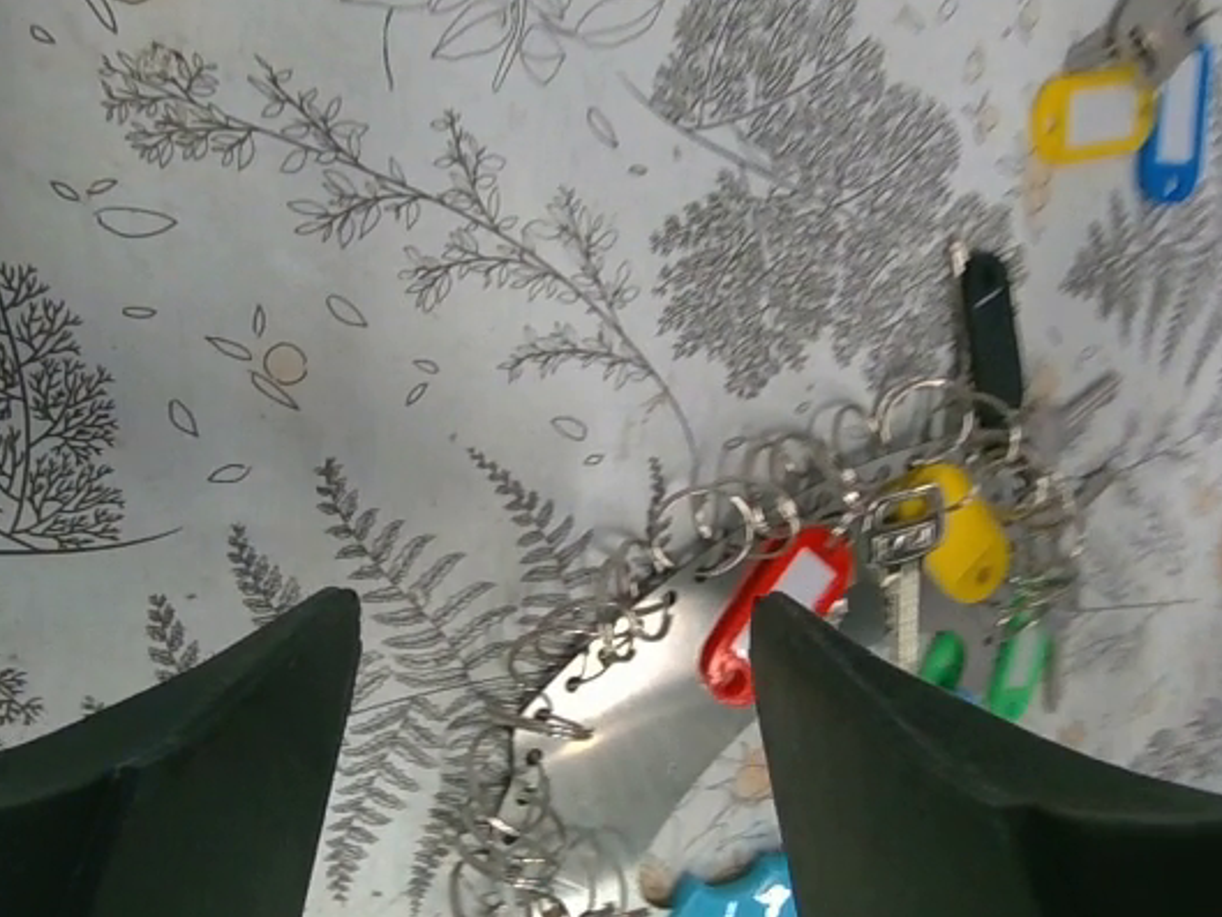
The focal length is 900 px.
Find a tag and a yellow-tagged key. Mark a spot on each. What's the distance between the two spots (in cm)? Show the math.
Tag: at (1098, 114), depth ≈ 24.0 cm
Yellow-tagged key: at (964, 564), depth ≈ 24.2 cm
Offset across the image ≈ 12.7 cm
Depth offset = 24.2 - 24.0 = 0.2 cm
Total distance = sqrt(offset across the image^2 + depth offset^2) = sqrt(12.7^2 + 0.2^2) = 12.7 cm
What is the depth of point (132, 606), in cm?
15.2
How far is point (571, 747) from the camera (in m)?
0.203
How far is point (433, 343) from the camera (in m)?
0.168
